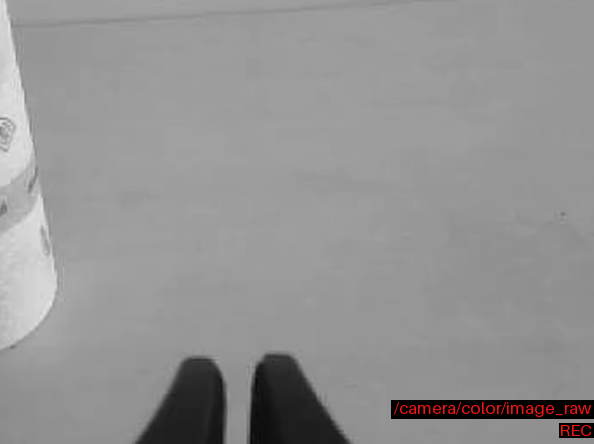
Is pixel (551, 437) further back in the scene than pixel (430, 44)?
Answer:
No
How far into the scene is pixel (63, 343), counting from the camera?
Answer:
14.9 in
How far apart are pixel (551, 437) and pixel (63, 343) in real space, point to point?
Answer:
8.1 in
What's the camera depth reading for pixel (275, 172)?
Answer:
19.2 in
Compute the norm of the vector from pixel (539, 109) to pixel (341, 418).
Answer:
10.8 in
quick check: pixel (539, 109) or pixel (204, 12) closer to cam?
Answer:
Pixel (539, 109)
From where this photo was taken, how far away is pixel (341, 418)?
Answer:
13.5 in
